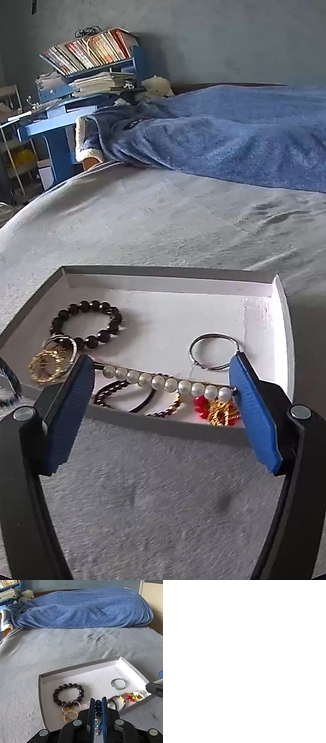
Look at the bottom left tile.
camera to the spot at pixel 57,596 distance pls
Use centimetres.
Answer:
95.6 centimetres
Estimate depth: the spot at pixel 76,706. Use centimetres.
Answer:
25.5 centimetres
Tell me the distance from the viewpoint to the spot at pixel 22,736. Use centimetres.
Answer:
18.2 centimetres
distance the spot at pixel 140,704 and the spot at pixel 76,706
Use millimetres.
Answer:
167 millimetres
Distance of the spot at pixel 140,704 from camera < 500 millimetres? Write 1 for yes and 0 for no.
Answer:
1
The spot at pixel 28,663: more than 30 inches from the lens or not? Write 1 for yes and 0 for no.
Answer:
0
